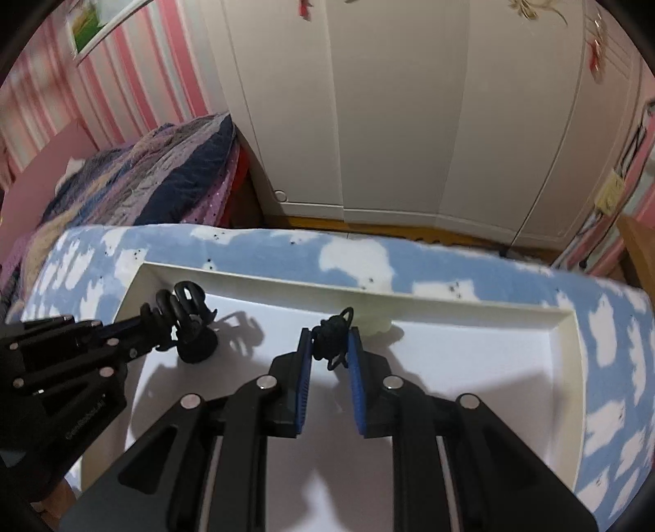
Query: How far do you reckon point (x=416, y=329) is from the pale green jade pendant at (x=375, y=325)? (in cm) A rough figure will do.
Result: 3cm
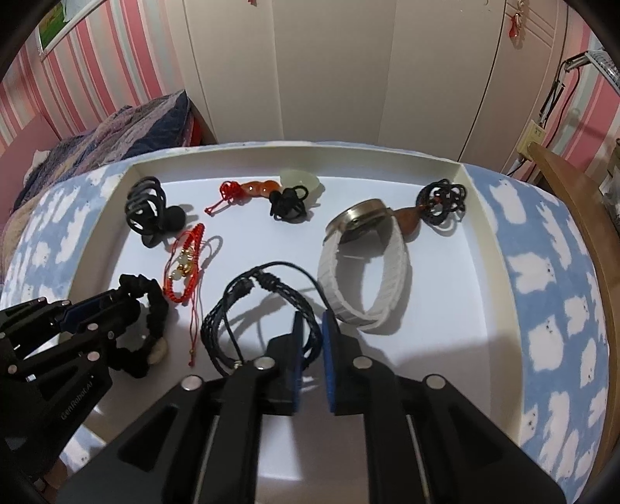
Query: How far do you reckon the white-strapped watch at (x=368, y=263) is from point (x=197, y=126)? (in cm) A rough figure will do.
Result: 102cm
